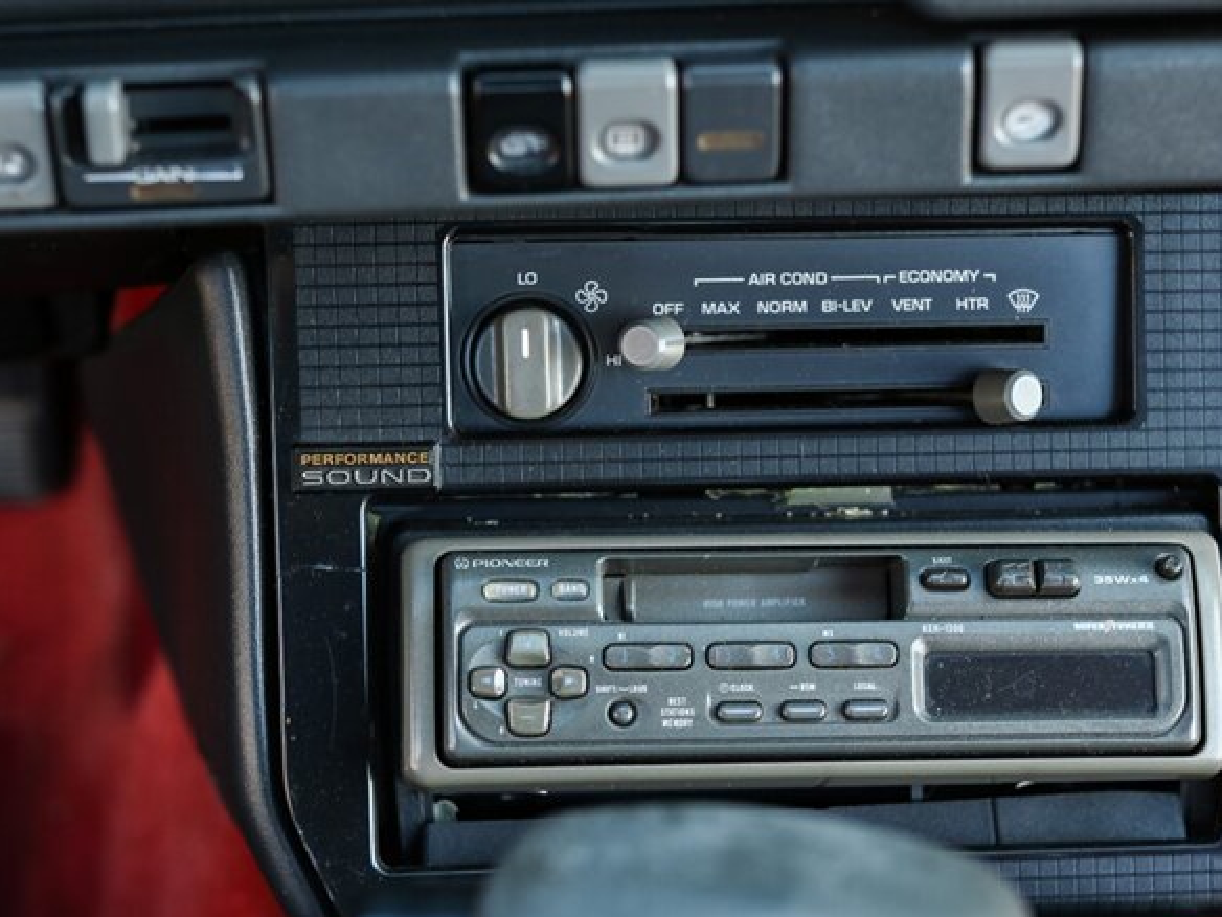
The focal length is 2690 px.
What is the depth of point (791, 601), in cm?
61.9
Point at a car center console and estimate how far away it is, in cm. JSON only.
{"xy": [804, 526], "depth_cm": 61.7}
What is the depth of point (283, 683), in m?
0.620
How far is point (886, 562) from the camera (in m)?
0.619
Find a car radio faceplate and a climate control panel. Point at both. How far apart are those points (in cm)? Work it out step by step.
Car radio faceplate: pixel (812, 658), depth ~ 60.7 cm
Climate control panel: pixel (791, 329), depth ~ 61.3 cm
Gap in the image plane ~ 7.5 cm
Depth gap = 61.3 - 60.7 = 0.6 cm
Distance = sqrt(gap in the image plane**2 + depth gap**2) = sqrt(7.5**2 + 0.6**2) = 7.5 cm
